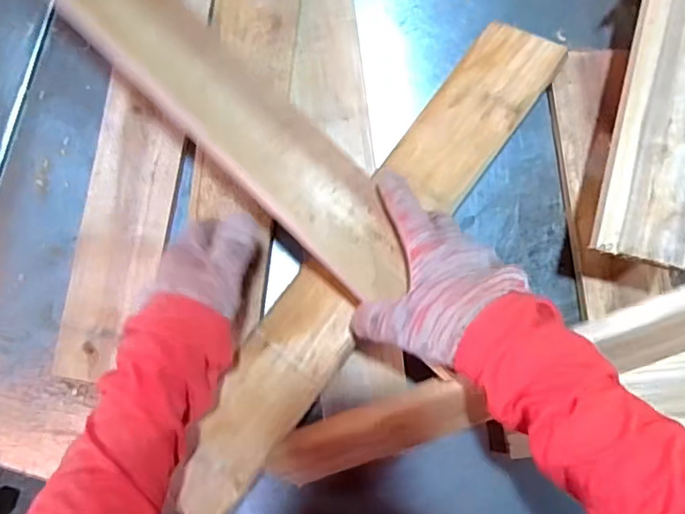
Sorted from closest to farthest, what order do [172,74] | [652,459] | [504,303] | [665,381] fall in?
[652,459]
[504,303]
[172,74]
[665,381]

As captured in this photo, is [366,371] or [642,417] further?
[366,371]

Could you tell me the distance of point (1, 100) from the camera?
1.749 ft

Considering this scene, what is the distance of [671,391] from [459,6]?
0.395m

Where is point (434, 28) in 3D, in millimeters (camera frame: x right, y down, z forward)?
(86, -218, 551)

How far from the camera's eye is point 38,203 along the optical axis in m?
0.526

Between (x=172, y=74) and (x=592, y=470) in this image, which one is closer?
(x=592, y=470)

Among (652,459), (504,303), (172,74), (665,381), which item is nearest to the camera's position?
(652,459)

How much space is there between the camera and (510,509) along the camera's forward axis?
0.542 m

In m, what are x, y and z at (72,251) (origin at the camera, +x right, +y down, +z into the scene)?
(-0.256, -0.005, 0.527)

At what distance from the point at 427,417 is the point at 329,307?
116mm

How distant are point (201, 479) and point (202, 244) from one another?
7.37 inches

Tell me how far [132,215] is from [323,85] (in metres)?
0.215

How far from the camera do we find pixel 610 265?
0.522 metres

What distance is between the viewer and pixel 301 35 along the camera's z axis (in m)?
0.532

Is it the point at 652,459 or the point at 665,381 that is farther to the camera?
the point at 665,381

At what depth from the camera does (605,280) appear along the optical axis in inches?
20.63

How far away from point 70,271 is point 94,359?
0.281ft

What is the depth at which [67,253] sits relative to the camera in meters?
0.526

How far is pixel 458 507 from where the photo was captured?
0.549 m

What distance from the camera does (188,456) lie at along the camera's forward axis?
45.3cm

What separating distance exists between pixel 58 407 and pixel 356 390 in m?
0.284

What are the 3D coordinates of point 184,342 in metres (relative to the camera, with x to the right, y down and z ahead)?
(-0.110, 0.059, 0.389)
